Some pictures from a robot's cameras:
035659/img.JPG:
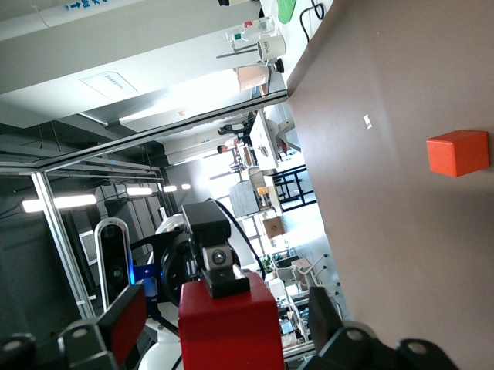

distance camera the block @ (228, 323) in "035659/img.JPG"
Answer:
14 cm
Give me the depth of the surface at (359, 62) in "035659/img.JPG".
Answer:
65 cm
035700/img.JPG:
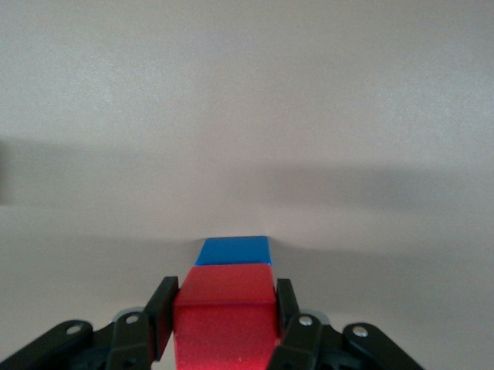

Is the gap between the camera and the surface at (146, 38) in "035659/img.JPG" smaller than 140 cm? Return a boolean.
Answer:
False
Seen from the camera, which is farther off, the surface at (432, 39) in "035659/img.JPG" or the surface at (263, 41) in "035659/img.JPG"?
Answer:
The surface at (263, 41) in "035659/img.JPG"
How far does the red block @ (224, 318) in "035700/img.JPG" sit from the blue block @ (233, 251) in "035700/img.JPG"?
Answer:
7 cm
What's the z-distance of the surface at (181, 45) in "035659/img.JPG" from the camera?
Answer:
240 cm
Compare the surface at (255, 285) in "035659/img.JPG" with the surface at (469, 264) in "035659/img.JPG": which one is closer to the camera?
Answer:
The surface at (255, 285) in "035659/img.JPG"
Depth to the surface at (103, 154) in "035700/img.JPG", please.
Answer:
22 cm
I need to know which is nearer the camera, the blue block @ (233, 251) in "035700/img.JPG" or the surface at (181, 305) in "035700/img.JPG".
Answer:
The surface at (181, 305) in "035700/img.JPG"
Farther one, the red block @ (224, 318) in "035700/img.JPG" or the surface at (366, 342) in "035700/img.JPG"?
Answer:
The red block @ (224, 318) in "035700/img.JPG"
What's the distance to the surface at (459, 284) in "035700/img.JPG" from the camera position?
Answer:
24 cm
